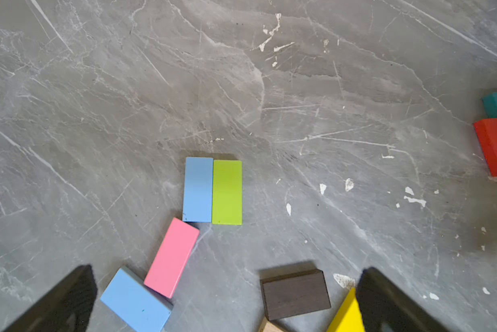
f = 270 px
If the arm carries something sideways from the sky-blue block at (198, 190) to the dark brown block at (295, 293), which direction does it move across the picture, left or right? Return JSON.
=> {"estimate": "right"}
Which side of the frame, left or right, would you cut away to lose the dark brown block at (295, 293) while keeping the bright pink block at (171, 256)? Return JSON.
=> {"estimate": "right"}
